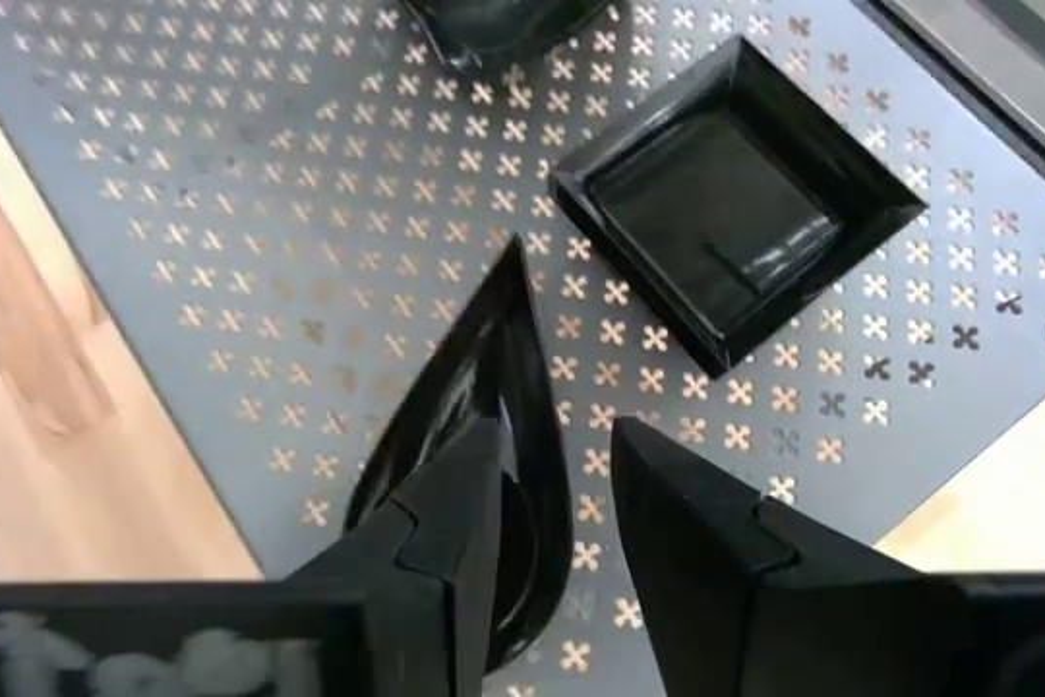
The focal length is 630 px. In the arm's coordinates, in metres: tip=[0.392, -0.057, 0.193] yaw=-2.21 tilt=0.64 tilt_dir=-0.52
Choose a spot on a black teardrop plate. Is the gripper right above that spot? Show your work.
Black teardrop plate: at (473, 395)
Going straight down, the gripper lands at: (570, 472)
Offset right in the picture ≈ -0.023 m
Offset up in the picture ≈ 0.017 m
Picture right, in the arm's axes = (cos(yaw), sin(yaw)) = (cos(-2.21), sin(-2.21)) = (-0.597, -0.803)
Picture up, in the arm's axes = (-sin(yaw), cos(yaw)) = (0.803, -0.597)
Move = offset right × picture right + offset up × picture up = -0.023 × (-0.597, -0.803) + 0.017 × (0.803, -0.597) = (0.027, 0.008) m
Target = tip + move = (0.392, -0.057) + (0.027, 0.008) = (0.419, -0.049) m
Distance to move = √(0.027² + 0.008²) = 0.028 m
Lined up (within 0.02 m)? 0.028 ≥ 0.02, so no
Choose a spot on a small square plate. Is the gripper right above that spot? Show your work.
Small square plate: at (742, 194)
Going straight down, the gripper lands at: (570, 472)
Offset right in the picture ≈ 0.043 m
Offset up in the picture ≈ 0.064 m
Picture right, in the arm's axes = (cos(yaw), sin(yaw)) = (cos(-2.21), sin(-2.21)) = (-0.597, -0.803)
Picture up, in the arm's axes = (-sin(yaw), cos(yaw)) = (0.803, -0.597)
Move = offset right × picture right + offset up × picture up = 0.043 × (-0.597, -0.803) + 0.064 × (0.803, -0.597) = (0.026, -0.073) m
Target = tip + move = (0.392, -0.057) + (0.026, -0.073) = (0.418, -0.130) m
Distance to move = √(0.026² + (-0.073)²) = 0.077 m
Lined up (within 0.02 m)? 0.077 ≥ 0.02, so no
